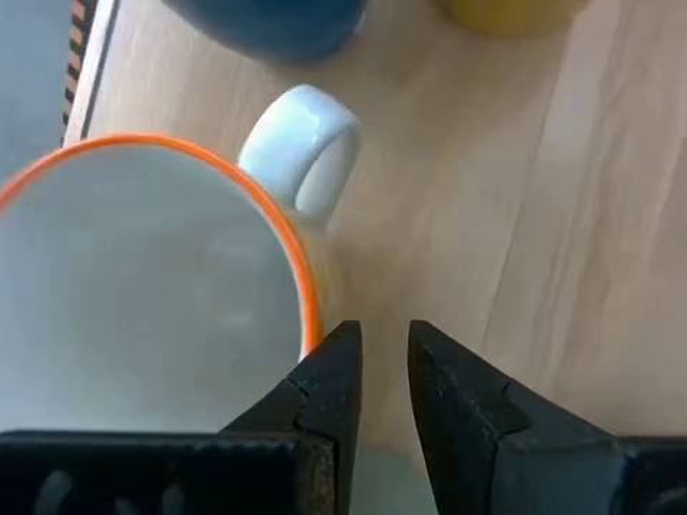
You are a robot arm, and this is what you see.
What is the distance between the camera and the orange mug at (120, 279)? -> The camera is 11.7 centimetres from the orange mug at (120, 279).
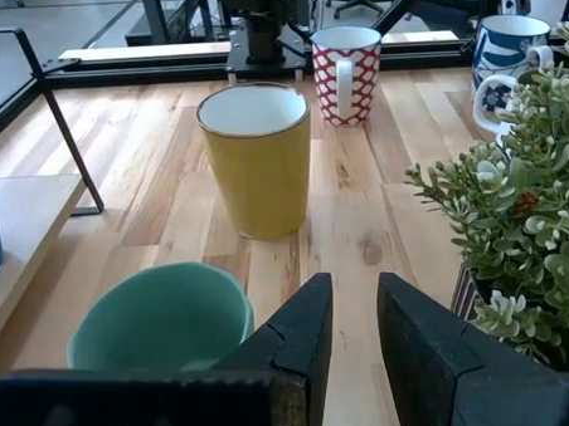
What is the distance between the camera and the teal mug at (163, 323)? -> The camera is 24.9 centimetres from the teal mug at (163, 323).
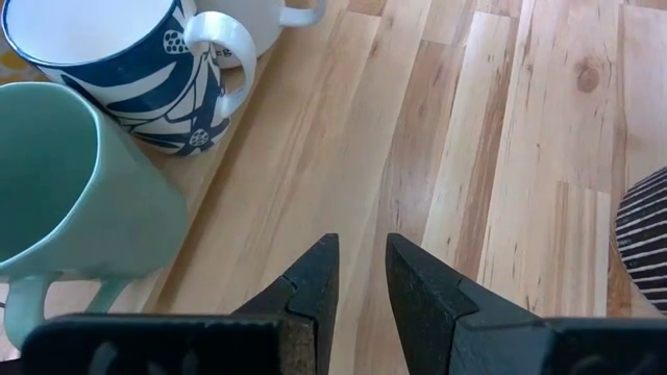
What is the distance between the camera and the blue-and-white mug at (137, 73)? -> The camera is 15.8 centimetres from the blue-and-white mug at (137, 73).
